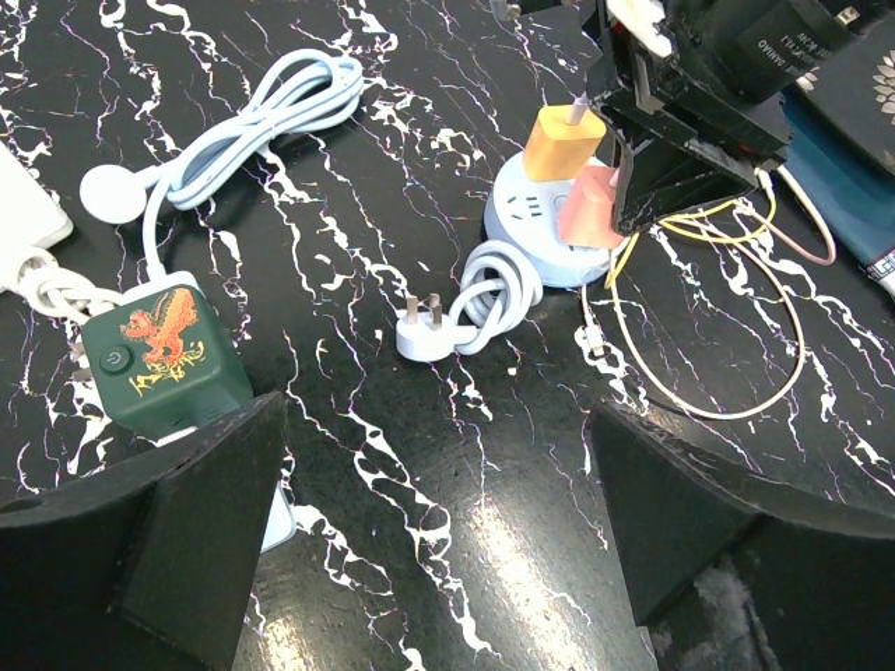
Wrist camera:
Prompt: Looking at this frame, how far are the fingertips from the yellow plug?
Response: 10.1 inches

